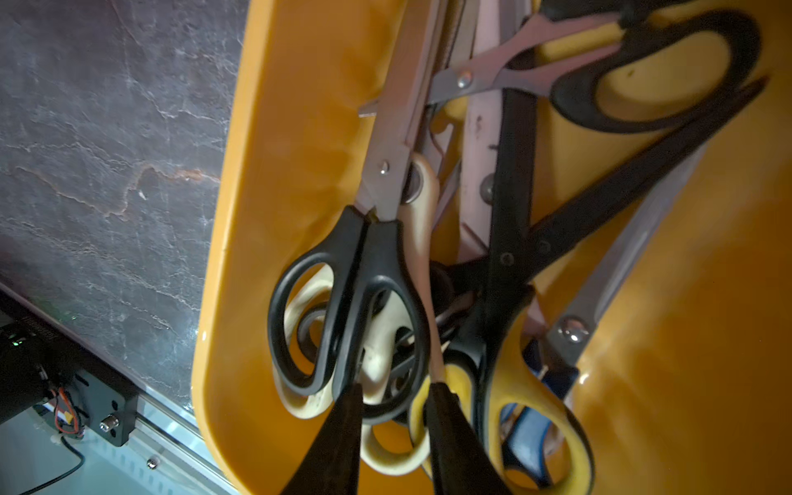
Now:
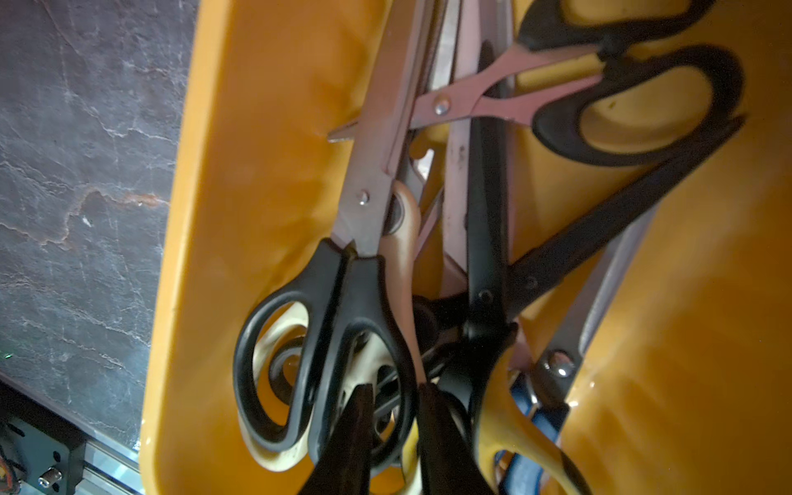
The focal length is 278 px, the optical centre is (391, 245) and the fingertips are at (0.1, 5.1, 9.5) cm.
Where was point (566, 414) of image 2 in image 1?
[576, 376]
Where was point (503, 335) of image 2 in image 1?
[519, 298]
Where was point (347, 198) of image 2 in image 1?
[370, 167]
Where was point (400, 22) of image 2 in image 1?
[420, 4]
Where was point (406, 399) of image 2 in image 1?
[420, 359]
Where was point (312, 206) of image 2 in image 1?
[338, 175]
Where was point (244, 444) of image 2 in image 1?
[276, 392]
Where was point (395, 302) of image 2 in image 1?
[412, 266]
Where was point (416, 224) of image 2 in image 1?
[434, 193]
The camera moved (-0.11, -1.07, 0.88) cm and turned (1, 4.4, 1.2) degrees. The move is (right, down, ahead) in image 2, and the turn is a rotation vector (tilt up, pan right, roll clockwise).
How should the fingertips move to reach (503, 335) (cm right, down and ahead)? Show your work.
In image 1: (519, 298)
Lens distortion: small
Corrected for the turn = (519, 298) rotated by (-1, -4.4, -1.2) degrees = (495, 299)
Parallax in y = 299 - 335 = -36 px
Pixels from centre = 299 - 245 = 54 px
Depth = (focal length * move down - pixels from centre * move ahead) / parallax = (278 * (-1.07) - 54 * 0.88) / (-36) = (-297.46 - 47.52) / (-36) = -344.98 / (-36) = 9.6 cm
Right of the camera ≈ 3.9 cm
Down from the camera ≈ 2.9 cm
Offset = (right, down, depth) - fingertips = (3.9, 2.9, 9.6) - (0.1, 5.1, 9.5) = (3.8, -2.2, 0.1) cm
Would the fingertips close on that exact spot? no
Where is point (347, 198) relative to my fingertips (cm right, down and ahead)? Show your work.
In image 1: (370, 167)
Lens distortion: small, but non-square pixels can throw off triangulation
Depth by eye ≈ 9.2 cm
Right of the camera ≈ -1.4 cm
Down from the camera ≈ -1.4 cm
Offset = (right, down, depth) - fingertips = (-1.4, -1.4, 9.2) - (0.1, 5.1, 9.5) = (-1.5, -6.5, -0.3) cm
Would the fingertips close on that exact spot? no
